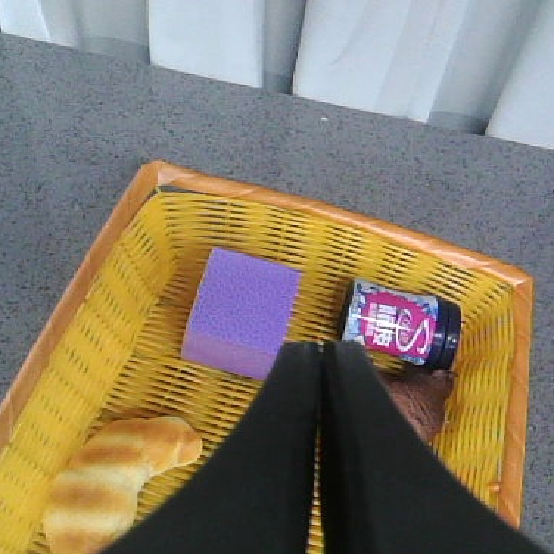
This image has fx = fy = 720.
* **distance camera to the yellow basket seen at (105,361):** 46.0 centimetres
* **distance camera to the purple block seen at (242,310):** 45.1 centimetres
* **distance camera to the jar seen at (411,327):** 48.6 centimetres
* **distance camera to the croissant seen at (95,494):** 39.7 centimetres
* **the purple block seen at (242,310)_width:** 5.7 centimetres
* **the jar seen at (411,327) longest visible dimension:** 8.0 centimetres
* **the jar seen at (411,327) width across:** 4.3 centimetres
